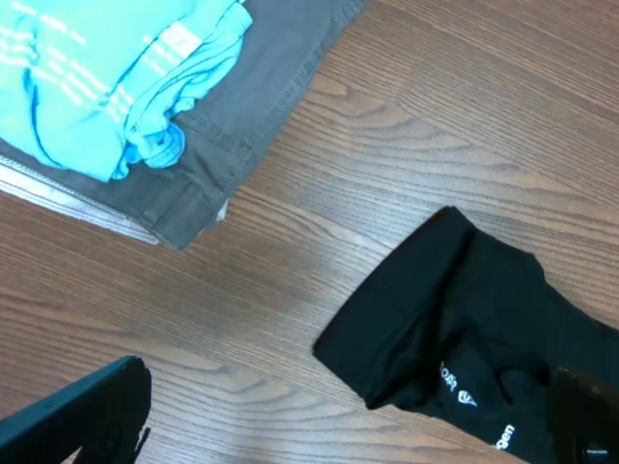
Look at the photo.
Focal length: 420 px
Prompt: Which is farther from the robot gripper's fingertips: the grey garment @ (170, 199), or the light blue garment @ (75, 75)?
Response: light blue garment

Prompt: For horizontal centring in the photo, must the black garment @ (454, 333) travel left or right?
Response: left

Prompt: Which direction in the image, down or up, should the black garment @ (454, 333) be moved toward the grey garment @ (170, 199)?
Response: up

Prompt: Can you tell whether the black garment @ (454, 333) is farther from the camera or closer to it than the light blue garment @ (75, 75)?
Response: farther

